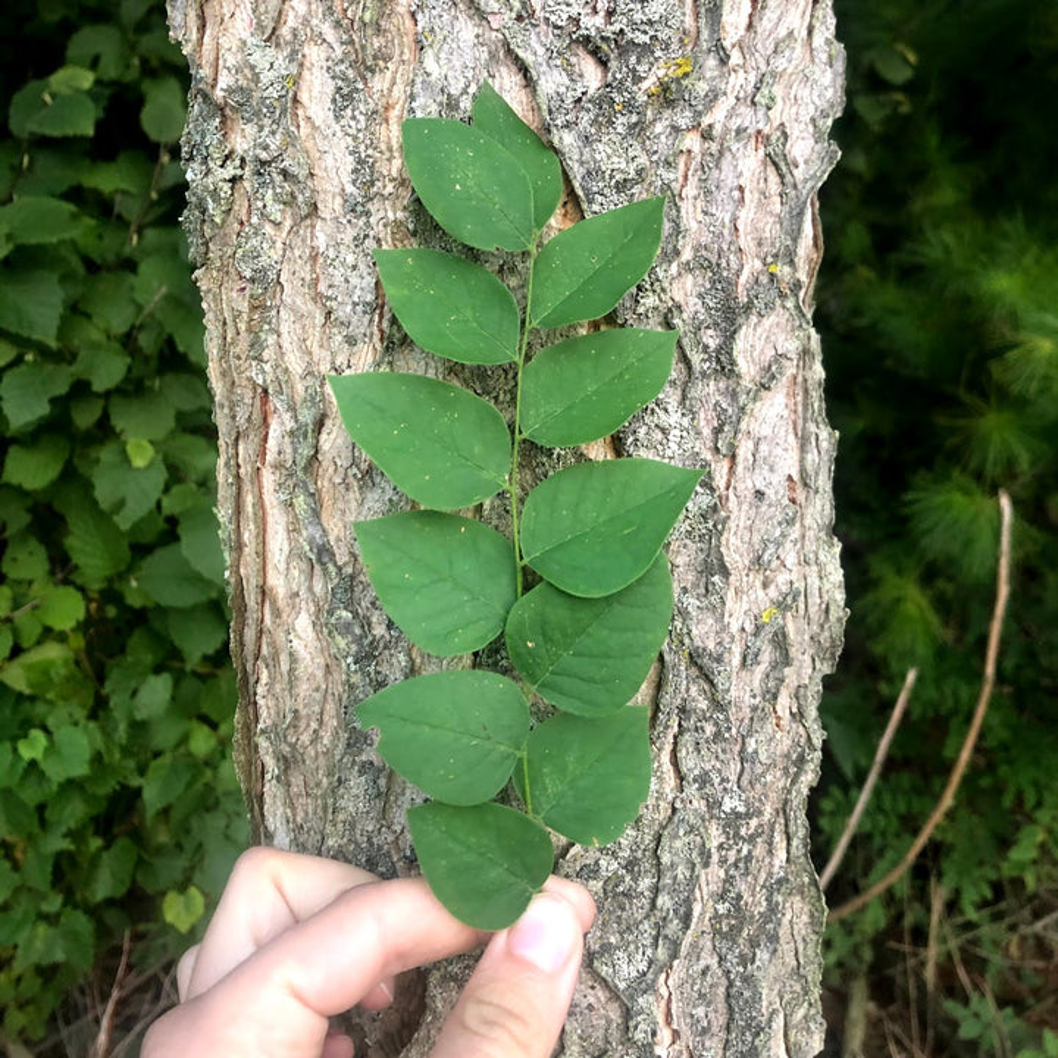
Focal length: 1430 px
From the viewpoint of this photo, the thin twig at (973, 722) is 64.1 cm away.
